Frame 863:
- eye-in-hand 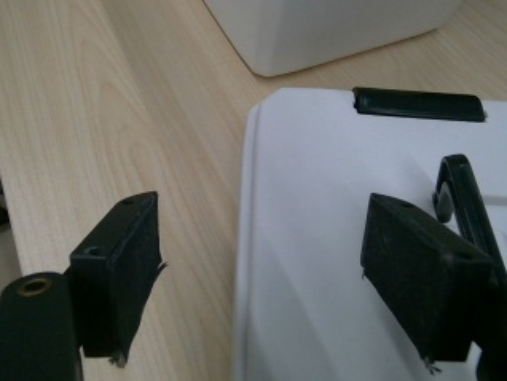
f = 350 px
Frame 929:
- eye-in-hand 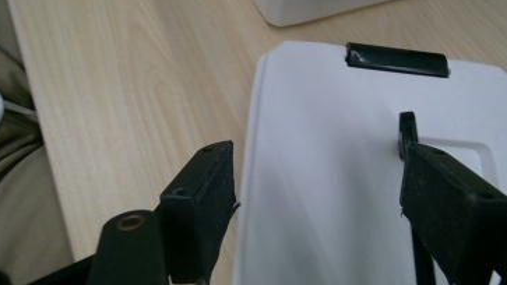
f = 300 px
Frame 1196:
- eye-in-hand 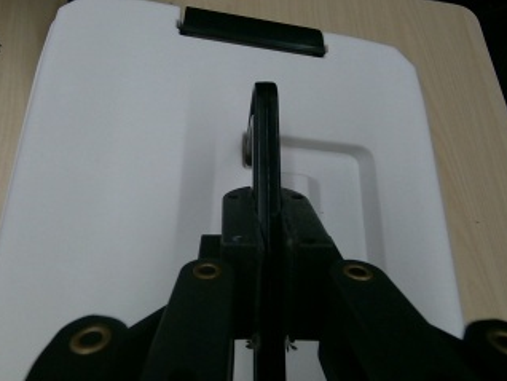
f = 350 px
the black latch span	6.5 centimetres
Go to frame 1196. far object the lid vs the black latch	the black latch
